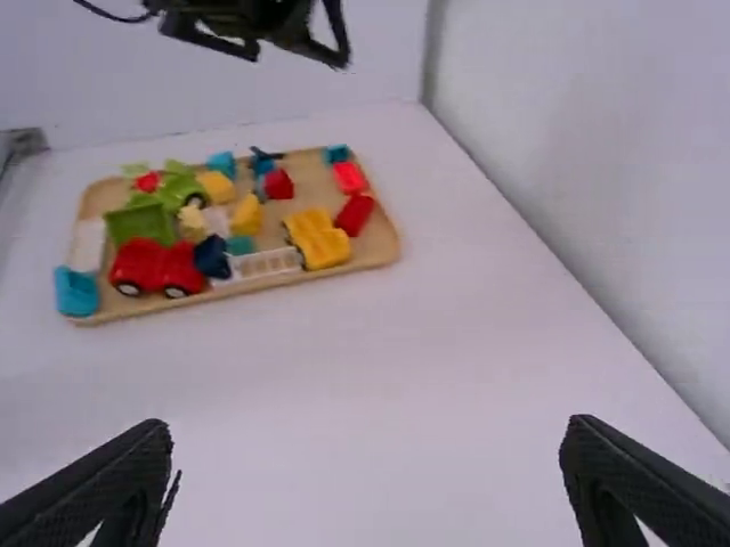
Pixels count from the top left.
Operator: To make space for a caption beside the red car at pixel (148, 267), away from the red block at pixel (358, 207), should the image be padded on the left or right edge? Format: JSON
Robot: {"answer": "left"}
Operator: Would the left-right distance between the red car and the red block at pixel (358, 207) start shrinking if the red car rolled toward the left of the picture? Format: JSON
Robot: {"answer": "no"}
